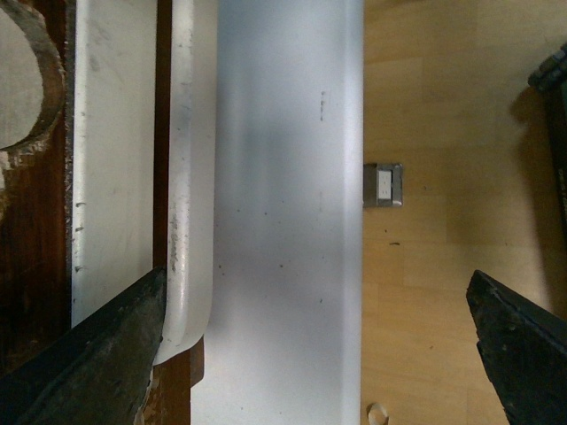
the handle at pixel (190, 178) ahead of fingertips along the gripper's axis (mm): 17
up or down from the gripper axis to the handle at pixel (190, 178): up
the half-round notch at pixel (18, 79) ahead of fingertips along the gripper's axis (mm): 23
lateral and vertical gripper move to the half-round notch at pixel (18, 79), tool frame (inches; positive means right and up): -3.2, 2.0
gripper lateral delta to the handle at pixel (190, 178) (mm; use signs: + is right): -37
